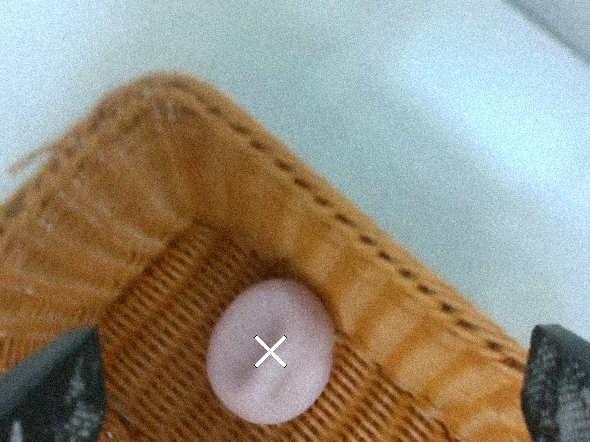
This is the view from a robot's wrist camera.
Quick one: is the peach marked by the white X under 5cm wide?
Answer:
no
